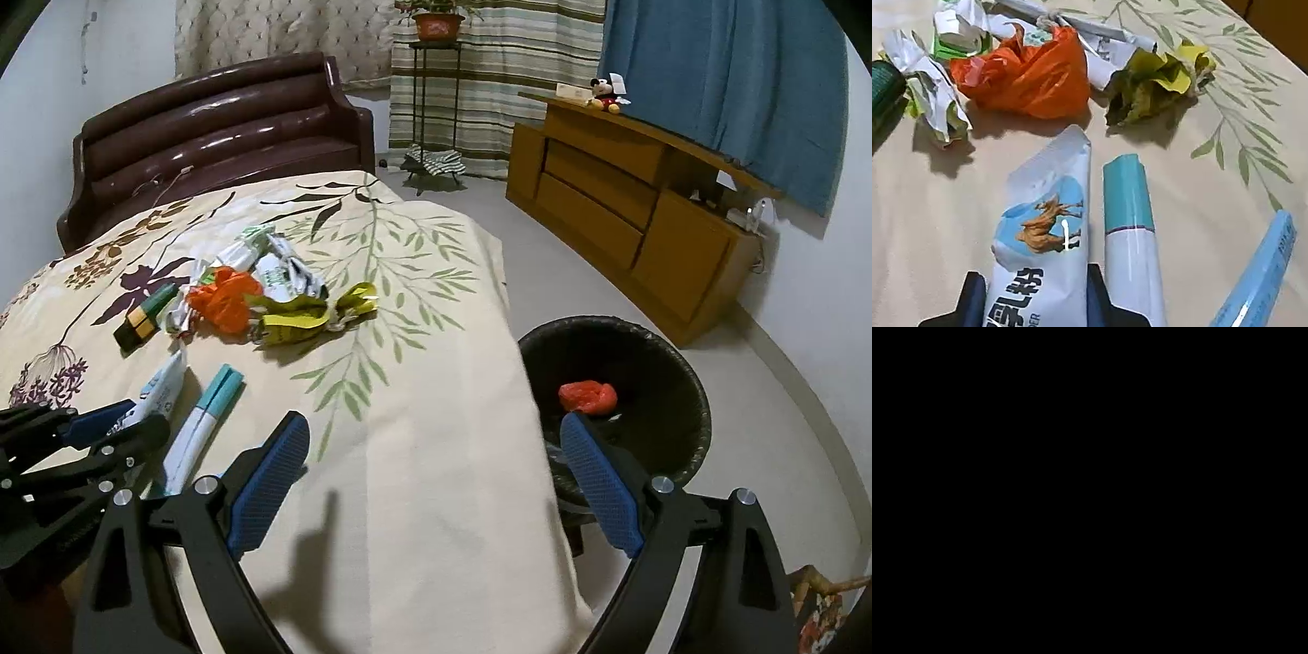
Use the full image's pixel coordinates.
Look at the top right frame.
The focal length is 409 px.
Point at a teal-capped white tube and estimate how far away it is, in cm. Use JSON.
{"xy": [1130, 248], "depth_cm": 13.3}
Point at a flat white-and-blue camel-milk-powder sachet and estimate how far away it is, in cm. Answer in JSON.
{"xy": [1041, 294], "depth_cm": 10.5}
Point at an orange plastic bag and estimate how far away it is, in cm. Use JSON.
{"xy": [1026, 72], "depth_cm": 16.5}
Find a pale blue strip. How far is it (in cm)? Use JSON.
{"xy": [1251, 301], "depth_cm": 11.6}
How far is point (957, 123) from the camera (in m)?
0.156
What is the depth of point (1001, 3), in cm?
23.5
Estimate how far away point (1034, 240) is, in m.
0.115
